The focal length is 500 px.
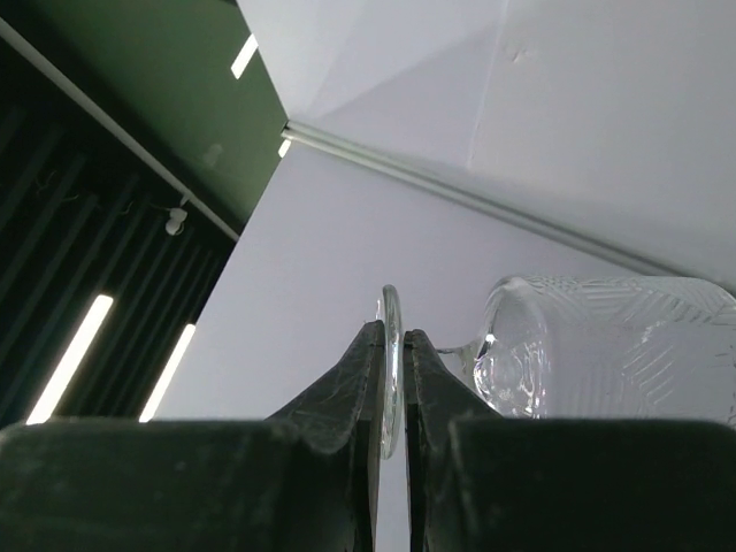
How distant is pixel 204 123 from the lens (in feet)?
7.169

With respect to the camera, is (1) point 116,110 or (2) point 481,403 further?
(1) point 116,110

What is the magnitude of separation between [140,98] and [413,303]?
153.3 centimetres

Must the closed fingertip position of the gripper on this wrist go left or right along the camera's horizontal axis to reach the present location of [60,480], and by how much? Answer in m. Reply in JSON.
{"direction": "left", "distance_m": 0.028}

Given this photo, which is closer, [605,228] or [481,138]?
[481,138]

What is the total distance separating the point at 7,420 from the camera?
6.678 feet

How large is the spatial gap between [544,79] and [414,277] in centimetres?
40.6

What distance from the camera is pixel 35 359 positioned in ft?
6.726

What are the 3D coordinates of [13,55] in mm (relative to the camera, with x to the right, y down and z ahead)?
(-1015, -633, 1497)

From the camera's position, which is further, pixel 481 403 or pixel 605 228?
pixel 605 228

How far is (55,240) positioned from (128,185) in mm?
345

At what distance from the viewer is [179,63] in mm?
1896

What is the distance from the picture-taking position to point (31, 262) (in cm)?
189.2

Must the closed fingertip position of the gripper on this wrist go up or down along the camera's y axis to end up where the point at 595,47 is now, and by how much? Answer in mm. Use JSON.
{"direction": "up", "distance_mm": 237}

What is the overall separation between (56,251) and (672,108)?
206.7cm

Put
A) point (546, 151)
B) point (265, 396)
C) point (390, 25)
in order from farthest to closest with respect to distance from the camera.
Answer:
point (265, 396)
point (546, 151)
point (390, 25)

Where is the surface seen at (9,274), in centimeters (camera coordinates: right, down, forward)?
(-122.5, -0.6, 178.8)

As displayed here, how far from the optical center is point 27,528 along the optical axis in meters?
0.031

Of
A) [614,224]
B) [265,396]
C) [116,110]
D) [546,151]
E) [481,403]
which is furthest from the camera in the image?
[116,110]

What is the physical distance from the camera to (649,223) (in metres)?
0.708

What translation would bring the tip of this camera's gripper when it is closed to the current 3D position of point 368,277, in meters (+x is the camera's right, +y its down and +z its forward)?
(-0.005, -0.014, 0.718)

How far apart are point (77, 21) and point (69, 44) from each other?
7.4 centimetres

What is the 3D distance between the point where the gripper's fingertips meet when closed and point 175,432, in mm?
117

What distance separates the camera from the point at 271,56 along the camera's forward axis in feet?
2.485

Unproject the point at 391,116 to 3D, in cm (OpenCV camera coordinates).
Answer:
(3.8, -24.4, 76.2)

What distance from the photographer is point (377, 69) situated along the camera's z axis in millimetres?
665

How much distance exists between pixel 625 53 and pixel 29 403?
2418 mm
